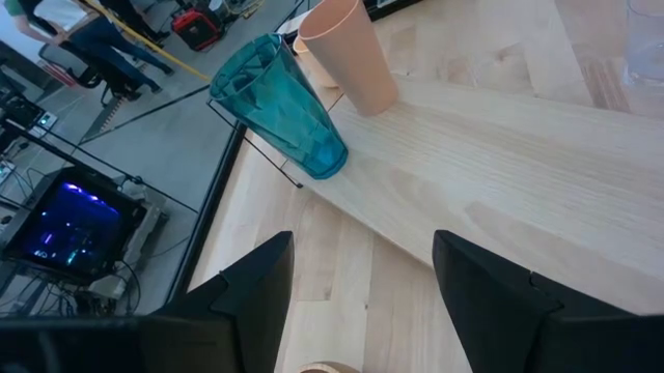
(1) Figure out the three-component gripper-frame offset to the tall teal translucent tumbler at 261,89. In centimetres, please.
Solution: left 7.6 cm, up 3.7 cm, forward 21.4 cm
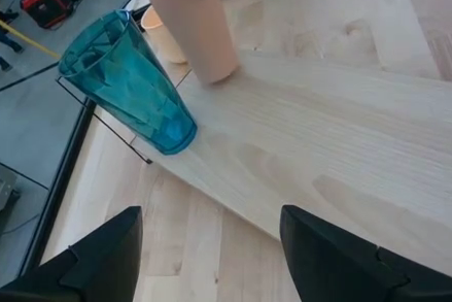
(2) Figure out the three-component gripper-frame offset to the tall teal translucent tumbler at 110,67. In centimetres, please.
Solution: left 7.6 cm, up 3.6 cm, forward 21.5 cm
